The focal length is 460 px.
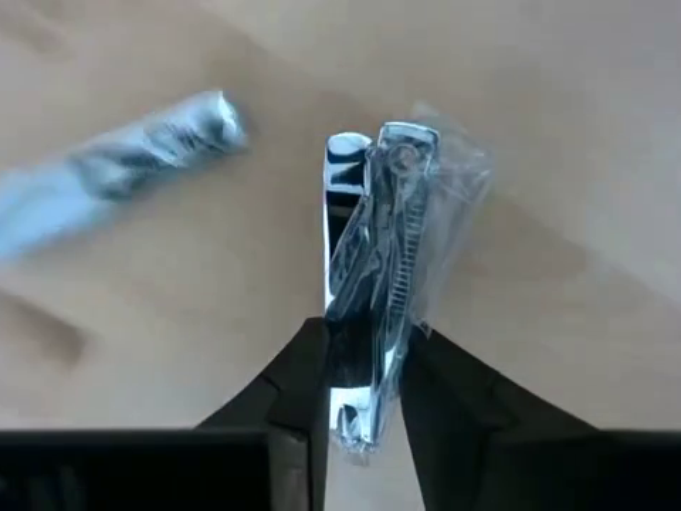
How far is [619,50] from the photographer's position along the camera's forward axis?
0.08 m

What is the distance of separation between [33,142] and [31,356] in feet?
0.21

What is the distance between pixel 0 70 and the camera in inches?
3.54

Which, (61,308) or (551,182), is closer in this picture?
(551,182)

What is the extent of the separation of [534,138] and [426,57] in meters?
0.03

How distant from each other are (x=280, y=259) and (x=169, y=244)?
26mm

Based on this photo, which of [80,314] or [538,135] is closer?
[538,135]

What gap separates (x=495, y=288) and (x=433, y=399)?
1.50 inches

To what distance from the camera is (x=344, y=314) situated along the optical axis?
0.09 meters

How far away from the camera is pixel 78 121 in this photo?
0.09 meters

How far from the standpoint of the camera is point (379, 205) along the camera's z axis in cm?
8.8

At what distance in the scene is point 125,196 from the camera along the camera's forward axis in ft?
0.33

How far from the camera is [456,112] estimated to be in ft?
0.29

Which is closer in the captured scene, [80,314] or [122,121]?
[122,121]

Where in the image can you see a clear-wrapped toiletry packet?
(378, 243)

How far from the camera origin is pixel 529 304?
4.18 inches

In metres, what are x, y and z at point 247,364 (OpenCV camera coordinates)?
(-0.025, 0.029, 0.119)

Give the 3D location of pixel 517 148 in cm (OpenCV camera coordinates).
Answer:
(3.4, -2.1, 9.1)
